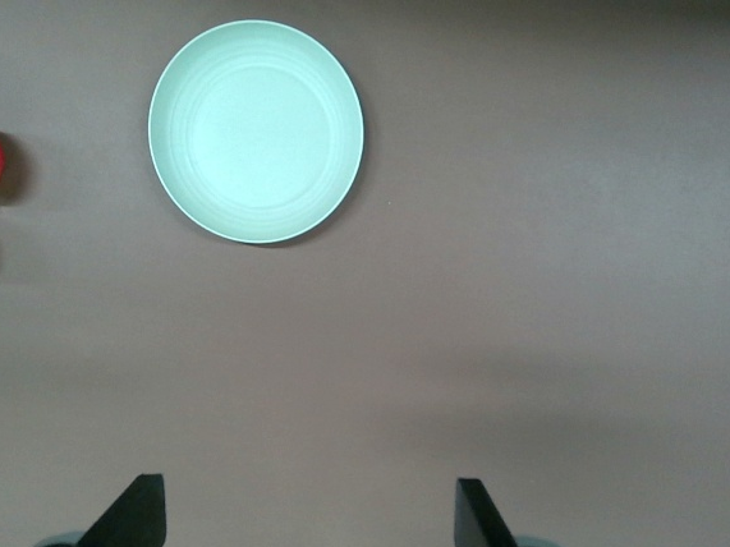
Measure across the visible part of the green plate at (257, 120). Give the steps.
Physical size ≈ 22.7 cm
Edges: (148, 131), (362, 131)
Apparent size = 362 − 148 = 214 px
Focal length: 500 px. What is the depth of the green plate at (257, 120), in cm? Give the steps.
Distance from the camera = focal length × physical size ÷ apparent size = 500 × 22.7 ÷ 214 = 53.0 cm
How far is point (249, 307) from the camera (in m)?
0.568
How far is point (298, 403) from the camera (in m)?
0.583
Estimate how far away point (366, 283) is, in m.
0.563
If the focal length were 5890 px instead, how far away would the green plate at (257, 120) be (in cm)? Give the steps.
Distance from the camera = focal length × physical size ÷ apparent size = 5890 × 22.7 ÷ 214 = 624.8 cm
